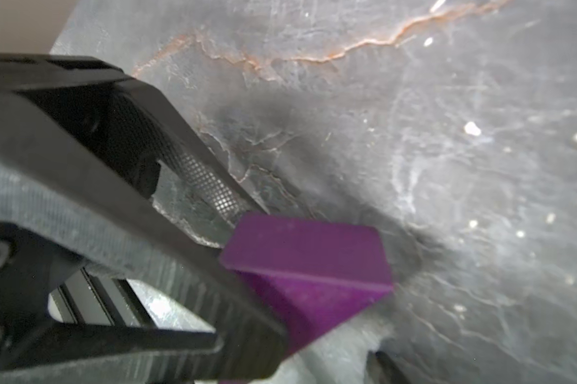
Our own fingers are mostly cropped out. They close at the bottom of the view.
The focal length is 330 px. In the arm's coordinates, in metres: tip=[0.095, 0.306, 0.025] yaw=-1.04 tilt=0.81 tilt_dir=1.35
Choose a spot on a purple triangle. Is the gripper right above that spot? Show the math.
Purple triangle: pixel (316, 270)
Going straight down, the gripper lands at: (313, 347)
Offset right in the picture ~ 0.018 m
Offset up in the picture ~ 0.030 m
Picture right, in the arm's axes = (cos(yaw), sin(yaw)) = (cos(-1.04), sin(-1.04)) = (0.506, -0.862)
Picture up, in the arm's axes = (-sin(yaw), cos(yaw)) = (0.862, 0.506)
Move = offset right * picture right + offset up * picture up = 0.018 * (0.506, -0.862) + 0.030 * (0.862, 0.506) = (0.035, 0.000) m
New position = tip + move = (0.095, 0.306) + (0.035, 0.000) = (0.130, 0.306) m
Length of the move = sqrt(0.035**2 + 0.000**2) = 0.035 m
Lined up (within 0.02 m)? 0.035 >= 0.02, so no
